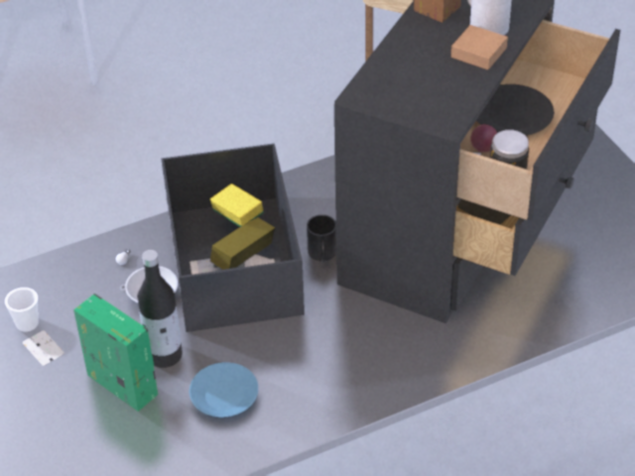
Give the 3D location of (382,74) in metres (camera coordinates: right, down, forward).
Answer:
(0.130, -0.327, 2.871)

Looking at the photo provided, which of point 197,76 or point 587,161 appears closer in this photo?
point 587,161

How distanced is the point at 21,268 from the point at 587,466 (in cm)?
161.4

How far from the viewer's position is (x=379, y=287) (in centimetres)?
310.9

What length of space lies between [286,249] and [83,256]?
18.12 inches

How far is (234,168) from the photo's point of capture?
328.2 centimetres

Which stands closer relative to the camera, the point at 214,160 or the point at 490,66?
the point at 490,66

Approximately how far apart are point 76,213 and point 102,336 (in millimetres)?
1792

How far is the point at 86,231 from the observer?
14.818ft

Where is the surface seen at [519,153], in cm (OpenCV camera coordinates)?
(38.9, -16.3, 275.9)

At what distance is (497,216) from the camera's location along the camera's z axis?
2996 mm

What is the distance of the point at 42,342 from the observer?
3.07m

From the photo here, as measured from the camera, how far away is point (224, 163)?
3.27 meters

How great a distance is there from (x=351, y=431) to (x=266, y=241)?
20.04 inches

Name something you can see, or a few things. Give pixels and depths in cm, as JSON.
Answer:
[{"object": "box", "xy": [479, 47], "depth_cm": 288.1}, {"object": "block", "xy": [242, 244], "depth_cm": 310.1}]

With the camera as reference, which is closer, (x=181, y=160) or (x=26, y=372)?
(x=26, y=372)

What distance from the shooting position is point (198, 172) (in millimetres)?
3271

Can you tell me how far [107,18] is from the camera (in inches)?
209.27
